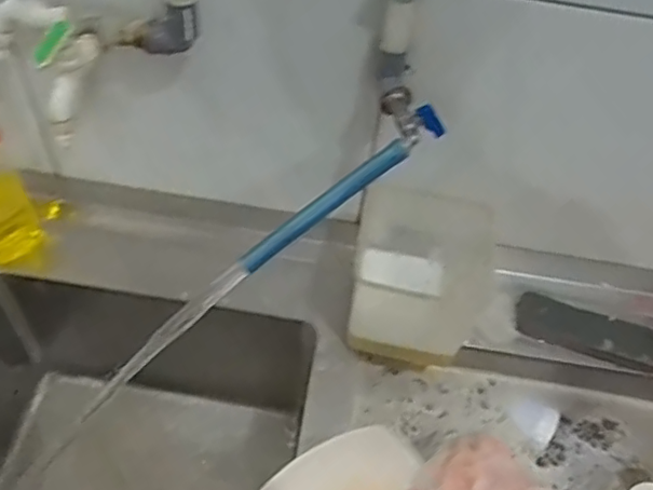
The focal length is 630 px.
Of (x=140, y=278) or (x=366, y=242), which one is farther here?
(x=140, y=278)

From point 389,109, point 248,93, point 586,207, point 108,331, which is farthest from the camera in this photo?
point 108,331

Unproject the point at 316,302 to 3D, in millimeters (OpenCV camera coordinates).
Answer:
(-12, 70, 770)

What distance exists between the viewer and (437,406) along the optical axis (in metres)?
0.761

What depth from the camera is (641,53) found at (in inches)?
24.86

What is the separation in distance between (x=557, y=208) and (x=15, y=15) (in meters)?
0.680

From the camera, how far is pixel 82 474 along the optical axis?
2.761 feet

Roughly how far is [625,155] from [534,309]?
0.685 ft

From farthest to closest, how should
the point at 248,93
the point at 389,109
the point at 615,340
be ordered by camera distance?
1. the point at 615,340
2. the point at 248,93
3. the point at 389,109

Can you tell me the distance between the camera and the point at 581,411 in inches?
30.48

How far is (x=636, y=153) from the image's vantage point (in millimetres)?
722

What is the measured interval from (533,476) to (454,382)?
0.447 ft

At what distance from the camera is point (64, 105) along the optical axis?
560mm

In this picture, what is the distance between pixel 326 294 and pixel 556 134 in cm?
34.7

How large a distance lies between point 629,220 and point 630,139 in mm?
129

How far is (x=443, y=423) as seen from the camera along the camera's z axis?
0.751 m

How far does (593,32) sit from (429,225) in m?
0.267

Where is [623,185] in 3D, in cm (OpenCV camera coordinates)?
(36.3, -7.3, 76.8)

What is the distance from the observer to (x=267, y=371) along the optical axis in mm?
911

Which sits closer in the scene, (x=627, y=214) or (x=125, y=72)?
(x=125, y=72)

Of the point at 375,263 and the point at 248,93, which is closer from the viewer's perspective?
the point at 248,93

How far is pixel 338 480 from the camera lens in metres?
0.511

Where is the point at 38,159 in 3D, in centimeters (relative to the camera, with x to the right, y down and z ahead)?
(-37.5, -11.2, 82.2)
